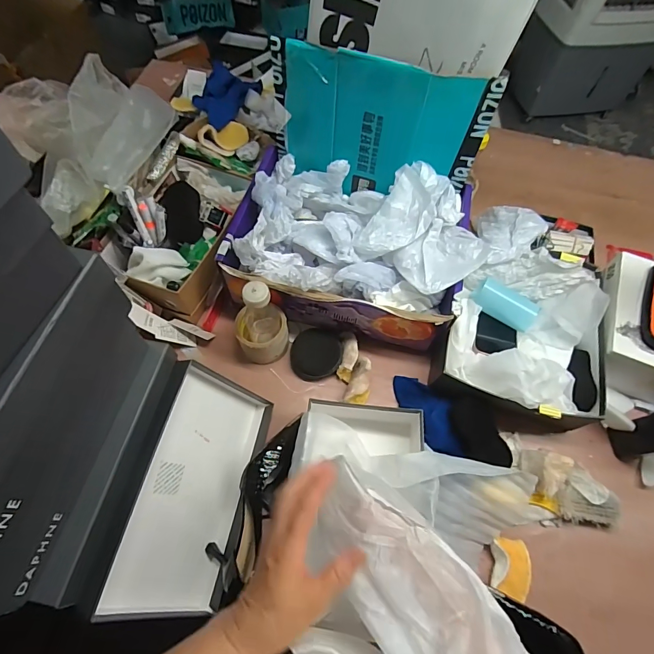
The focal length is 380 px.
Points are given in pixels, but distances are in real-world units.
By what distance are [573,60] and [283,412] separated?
214.4 cm

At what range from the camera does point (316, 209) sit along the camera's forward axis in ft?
2.51

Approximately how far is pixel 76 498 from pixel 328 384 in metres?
0.40

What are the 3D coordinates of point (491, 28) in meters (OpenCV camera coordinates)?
(0.212, -0.385, 0.495)

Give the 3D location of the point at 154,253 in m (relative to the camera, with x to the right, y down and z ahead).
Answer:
(-0.302, -0.129, 0.675)

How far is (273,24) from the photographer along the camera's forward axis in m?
1.92

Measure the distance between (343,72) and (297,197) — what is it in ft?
0.72

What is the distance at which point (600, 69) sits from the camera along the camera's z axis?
180.7 cm

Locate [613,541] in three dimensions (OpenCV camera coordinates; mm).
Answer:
(438, 328, 588)

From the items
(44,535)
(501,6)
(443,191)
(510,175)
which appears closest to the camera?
(44,535)

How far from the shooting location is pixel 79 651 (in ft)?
3.31

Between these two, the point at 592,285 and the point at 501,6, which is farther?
the point at 592,285

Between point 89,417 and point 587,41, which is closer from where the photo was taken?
point 89,417

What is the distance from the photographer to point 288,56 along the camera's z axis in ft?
2.00

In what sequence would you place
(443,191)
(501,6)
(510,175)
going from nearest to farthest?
(501,6) < (443,191) < (510,175)

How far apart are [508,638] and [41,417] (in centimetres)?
44.6

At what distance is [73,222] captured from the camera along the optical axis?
699 millimetres

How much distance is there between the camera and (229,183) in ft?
2.55

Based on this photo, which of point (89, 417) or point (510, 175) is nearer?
point (89, 417)

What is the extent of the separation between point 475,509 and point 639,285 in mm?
484

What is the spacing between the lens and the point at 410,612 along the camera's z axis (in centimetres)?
35.7

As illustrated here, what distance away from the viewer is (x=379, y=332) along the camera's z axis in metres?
0.70

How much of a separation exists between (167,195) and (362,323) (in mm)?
487
